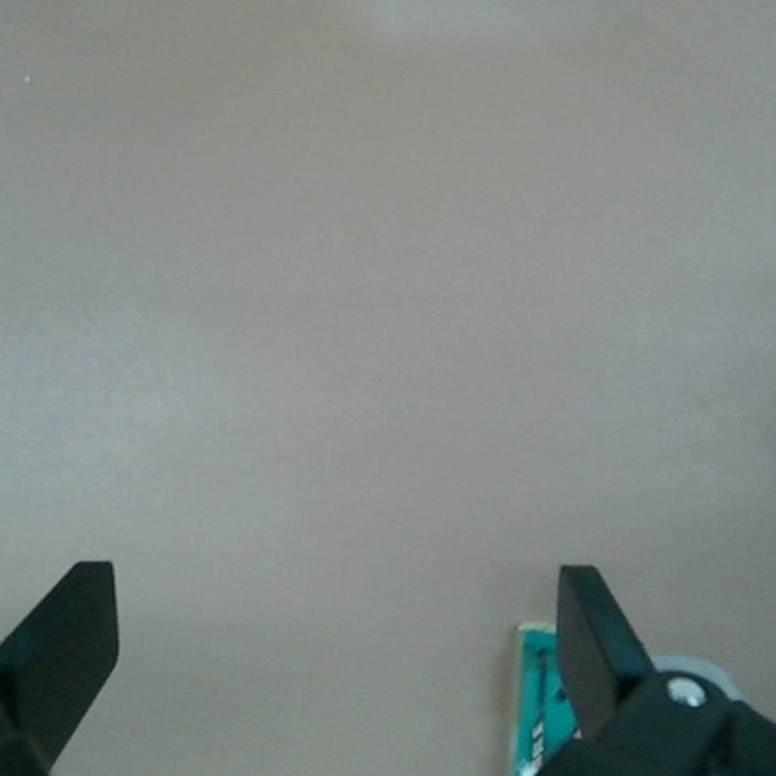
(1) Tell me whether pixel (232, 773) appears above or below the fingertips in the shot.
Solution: below
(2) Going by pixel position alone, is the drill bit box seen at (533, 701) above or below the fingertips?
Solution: below
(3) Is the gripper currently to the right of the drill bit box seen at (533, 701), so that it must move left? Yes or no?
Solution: no
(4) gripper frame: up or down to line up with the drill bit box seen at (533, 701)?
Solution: down
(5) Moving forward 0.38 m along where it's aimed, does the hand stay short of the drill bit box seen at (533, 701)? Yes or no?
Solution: no
